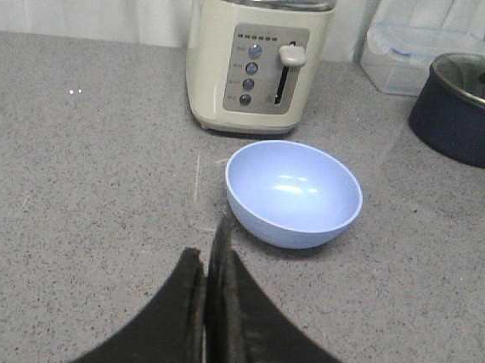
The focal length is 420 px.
The distance from the camera to the blue bowl near column 295, row 197 comes out to 45.3 centimetres.
Side to side, the width of the blue bowl near column 295, row 197 is about 13.1 centimetres.
